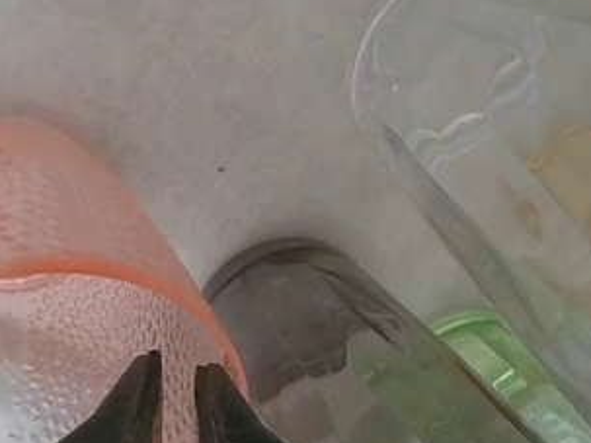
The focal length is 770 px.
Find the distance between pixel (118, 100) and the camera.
Roughly 0.206 metres from the viewpoint.

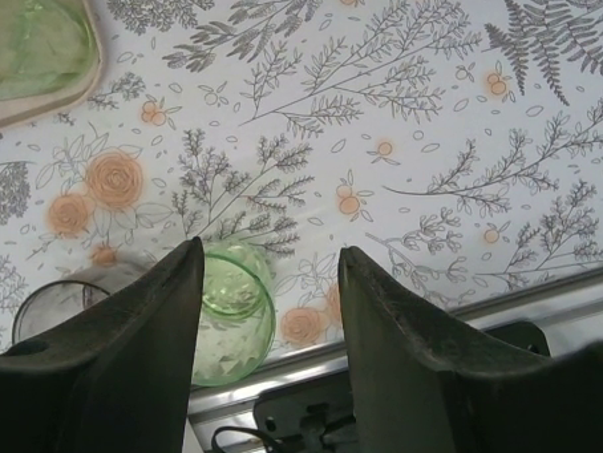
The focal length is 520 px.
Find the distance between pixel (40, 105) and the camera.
Roughly 0.330 metres from the viewpoint.

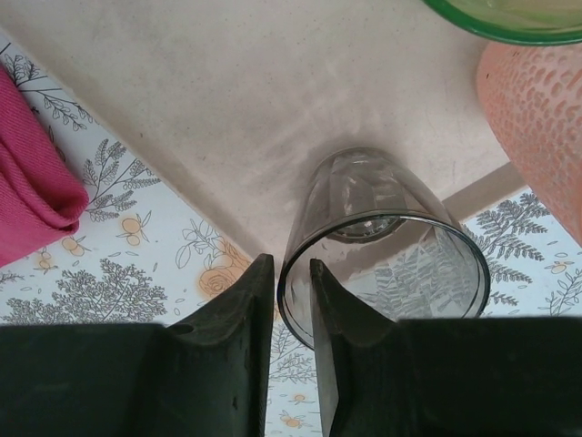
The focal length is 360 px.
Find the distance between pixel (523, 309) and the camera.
Roughly 0.234 metres from the viewpoint.

